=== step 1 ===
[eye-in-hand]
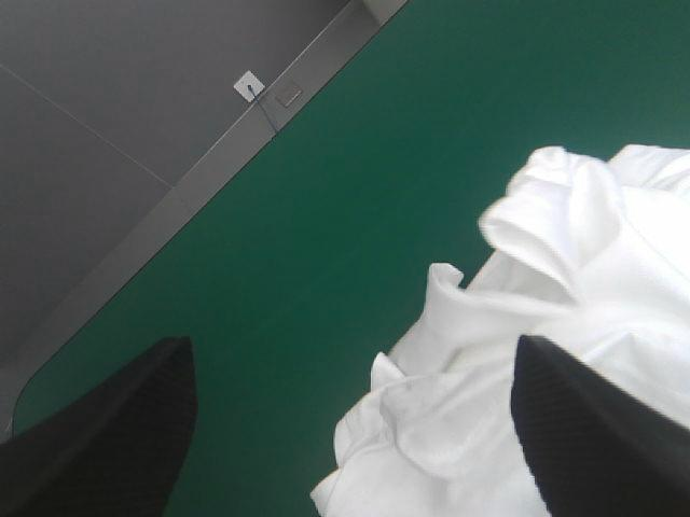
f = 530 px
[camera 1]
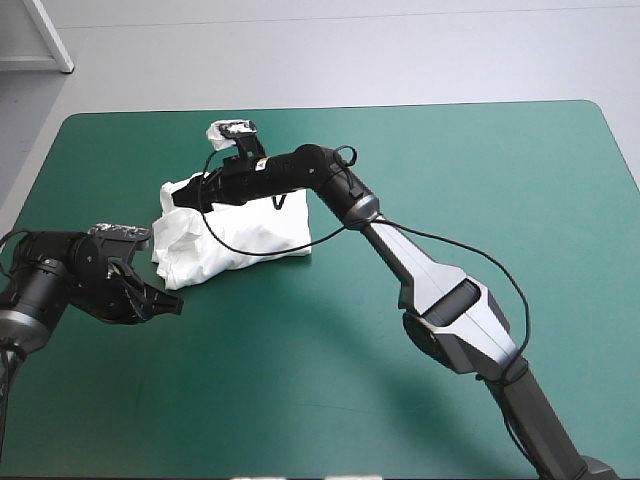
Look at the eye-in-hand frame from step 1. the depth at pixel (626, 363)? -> 23.5 centimetres.
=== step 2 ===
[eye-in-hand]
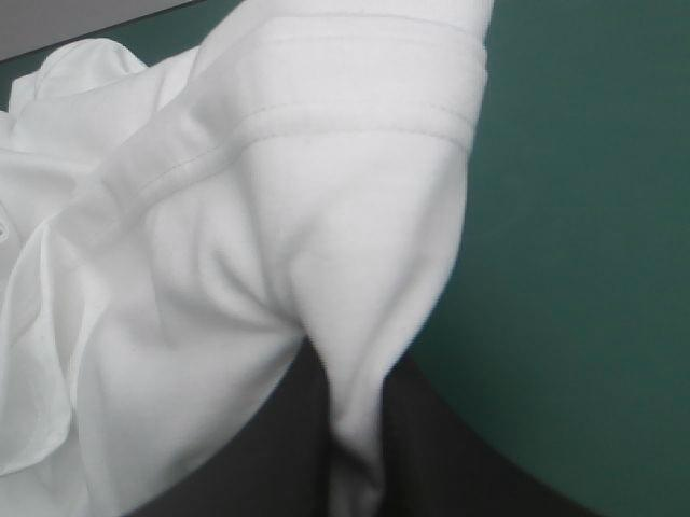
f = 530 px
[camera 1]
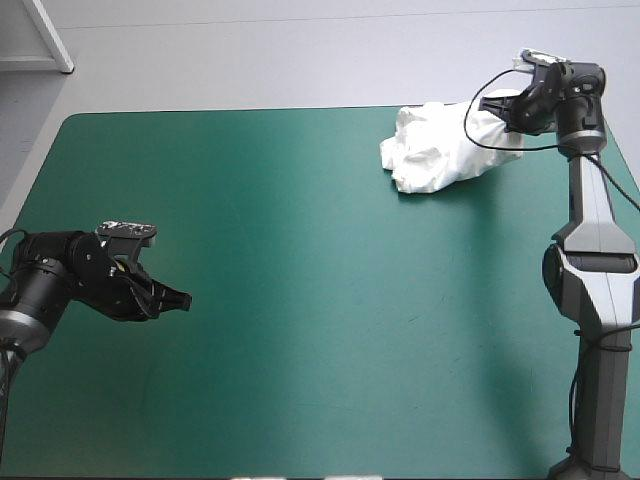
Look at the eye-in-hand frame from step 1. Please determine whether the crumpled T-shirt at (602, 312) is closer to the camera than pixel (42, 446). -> Nope.
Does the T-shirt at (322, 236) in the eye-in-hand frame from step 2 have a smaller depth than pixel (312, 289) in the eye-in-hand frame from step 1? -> Yep.
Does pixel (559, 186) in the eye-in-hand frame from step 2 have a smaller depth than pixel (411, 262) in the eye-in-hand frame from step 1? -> Yep.
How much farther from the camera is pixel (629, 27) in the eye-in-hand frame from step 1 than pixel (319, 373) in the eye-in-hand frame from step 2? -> 23.9 centimetres.
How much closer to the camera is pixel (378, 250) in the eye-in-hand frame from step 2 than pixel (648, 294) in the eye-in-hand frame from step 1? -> 14.0 centimetres.
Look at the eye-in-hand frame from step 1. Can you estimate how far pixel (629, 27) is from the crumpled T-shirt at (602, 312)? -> 19.7 centimetres.
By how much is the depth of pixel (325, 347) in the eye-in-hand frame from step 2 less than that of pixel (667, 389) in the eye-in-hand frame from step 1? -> 11.6 centimetres.
